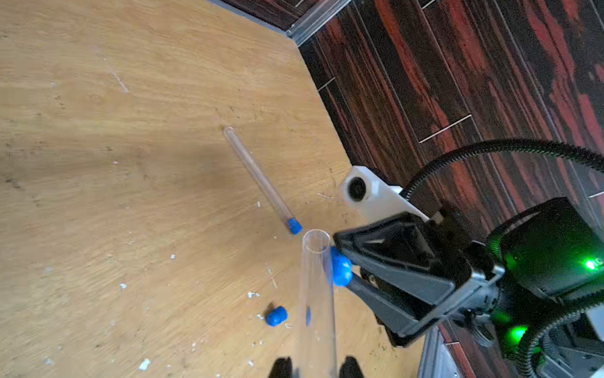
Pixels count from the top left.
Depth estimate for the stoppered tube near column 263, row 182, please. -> Its depth is about 40.5cm.
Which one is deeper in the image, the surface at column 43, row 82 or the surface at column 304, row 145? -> Farther: the surface at column 304, row 145
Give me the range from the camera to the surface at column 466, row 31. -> Looks like 59.3cm.
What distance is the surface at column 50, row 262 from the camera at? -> The surface at column 50, row 262 sits about 20.4cm away.
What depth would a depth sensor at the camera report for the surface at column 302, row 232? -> 44.0cm from the camera.
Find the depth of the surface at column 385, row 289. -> Maybe 20.9cm.
